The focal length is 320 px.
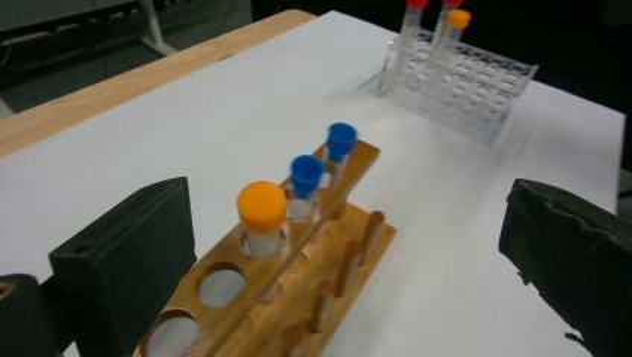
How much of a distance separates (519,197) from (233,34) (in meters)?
0.585

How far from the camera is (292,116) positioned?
0.386 meters

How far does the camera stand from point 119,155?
0.319 metres

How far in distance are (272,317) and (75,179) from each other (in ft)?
0.744

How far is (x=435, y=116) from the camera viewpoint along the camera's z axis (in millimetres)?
400

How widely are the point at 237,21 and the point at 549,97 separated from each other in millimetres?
1941

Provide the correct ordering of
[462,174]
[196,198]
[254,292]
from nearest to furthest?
[254,292], [196,198], [462,174]

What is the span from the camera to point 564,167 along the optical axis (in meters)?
0.361

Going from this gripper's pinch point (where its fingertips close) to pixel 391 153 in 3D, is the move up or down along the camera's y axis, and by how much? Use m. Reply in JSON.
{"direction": "up", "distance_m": 0.035}

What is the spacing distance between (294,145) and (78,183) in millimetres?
205

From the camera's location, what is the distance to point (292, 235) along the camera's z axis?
17.2cm

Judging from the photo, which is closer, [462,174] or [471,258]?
[471,258]

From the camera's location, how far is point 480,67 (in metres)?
0.352

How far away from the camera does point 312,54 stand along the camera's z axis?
499 millimetres

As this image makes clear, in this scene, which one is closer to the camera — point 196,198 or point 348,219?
point 348,219

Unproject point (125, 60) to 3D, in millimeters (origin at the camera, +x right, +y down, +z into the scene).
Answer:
(-939, -589, 1586)

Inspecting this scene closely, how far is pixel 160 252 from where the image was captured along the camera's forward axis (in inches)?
2.86

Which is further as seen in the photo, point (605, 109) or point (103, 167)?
point (605, 109)

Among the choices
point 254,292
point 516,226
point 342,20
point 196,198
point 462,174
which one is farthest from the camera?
point 342,20

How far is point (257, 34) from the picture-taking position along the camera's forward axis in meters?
0.573

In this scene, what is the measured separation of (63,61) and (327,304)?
193.4 cm

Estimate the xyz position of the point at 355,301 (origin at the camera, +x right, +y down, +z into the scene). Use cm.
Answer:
(2.9, 9.0, 23.8)

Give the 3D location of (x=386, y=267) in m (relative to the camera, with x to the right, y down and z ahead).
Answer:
(0.057, 0.070, 0.259)

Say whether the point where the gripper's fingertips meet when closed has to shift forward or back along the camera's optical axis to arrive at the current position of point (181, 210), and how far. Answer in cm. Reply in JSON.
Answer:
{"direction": "back", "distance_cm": 3.4}

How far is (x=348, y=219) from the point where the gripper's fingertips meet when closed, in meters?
0.159

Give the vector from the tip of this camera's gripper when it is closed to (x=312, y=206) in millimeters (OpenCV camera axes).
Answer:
(-12, 7, 63)

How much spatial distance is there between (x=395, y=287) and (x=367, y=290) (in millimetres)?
22
